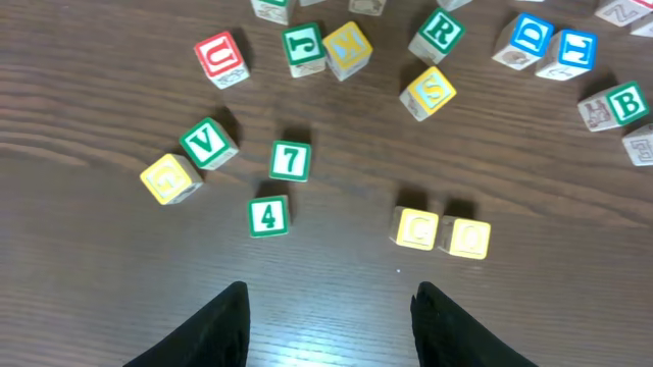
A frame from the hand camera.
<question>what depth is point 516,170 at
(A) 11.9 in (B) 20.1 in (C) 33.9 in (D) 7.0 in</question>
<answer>(A)</answer>
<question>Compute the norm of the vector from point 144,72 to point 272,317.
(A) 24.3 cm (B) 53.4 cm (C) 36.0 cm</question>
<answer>(A)</answer>
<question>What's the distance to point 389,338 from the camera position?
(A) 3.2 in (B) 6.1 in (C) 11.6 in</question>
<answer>(C)</answer>
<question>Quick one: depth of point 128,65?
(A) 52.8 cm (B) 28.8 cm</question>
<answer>(B)</answer>
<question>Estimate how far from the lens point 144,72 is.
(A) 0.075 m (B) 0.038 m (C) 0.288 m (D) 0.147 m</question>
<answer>(C)</answer>
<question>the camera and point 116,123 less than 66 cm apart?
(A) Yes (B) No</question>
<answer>(A)</answer>
